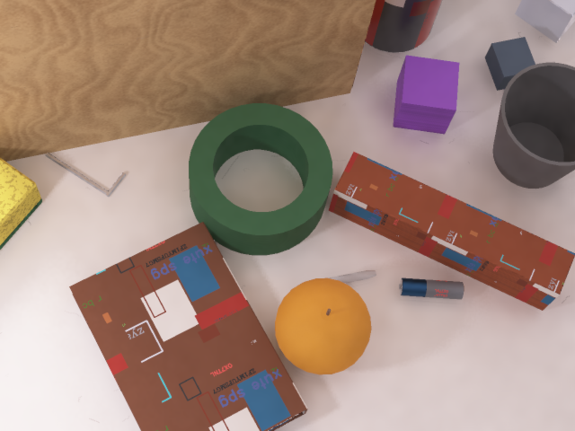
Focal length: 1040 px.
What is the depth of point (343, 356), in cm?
77.1
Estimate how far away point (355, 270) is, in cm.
85.3
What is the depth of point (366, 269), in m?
0.854
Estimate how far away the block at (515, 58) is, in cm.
87.8
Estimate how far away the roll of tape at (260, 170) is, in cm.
84.2
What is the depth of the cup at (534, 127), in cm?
87.9
